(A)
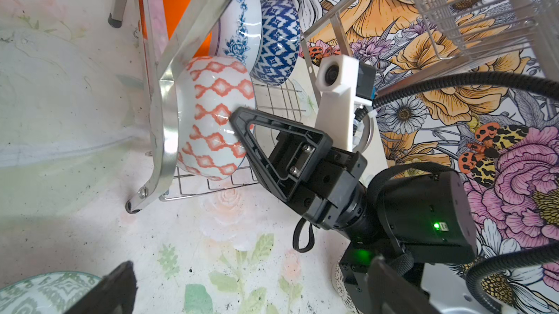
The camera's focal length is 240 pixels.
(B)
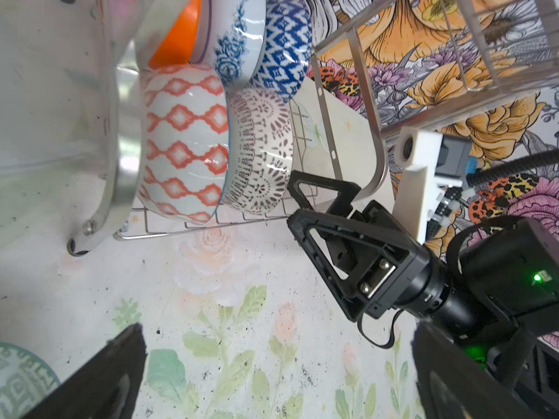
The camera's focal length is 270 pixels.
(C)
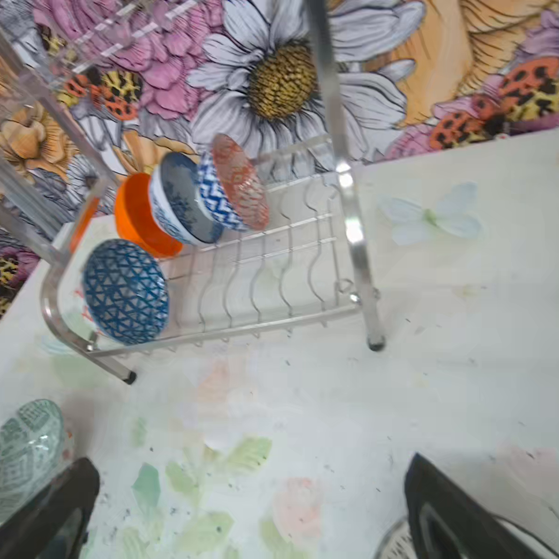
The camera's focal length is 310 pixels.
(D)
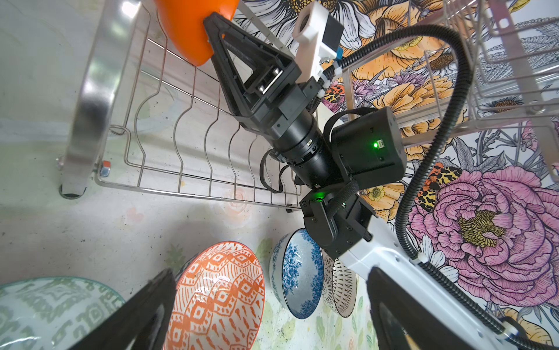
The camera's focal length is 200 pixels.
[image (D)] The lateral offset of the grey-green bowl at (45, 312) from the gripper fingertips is 6.3 in left.
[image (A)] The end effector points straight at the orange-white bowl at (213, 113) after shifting 1.1 in left and 0.9 in up.
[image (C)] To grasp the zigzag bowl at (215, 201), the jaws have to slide left.
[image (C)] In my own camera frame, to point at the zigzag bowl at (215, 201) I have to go up.
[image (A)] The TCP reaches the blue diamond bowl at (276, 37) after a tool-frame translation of 1.3 in right, 2.5 in up and 10.3 in forward.
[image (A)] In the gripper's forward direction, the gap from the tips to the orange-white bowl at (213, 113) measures 4.4 in.
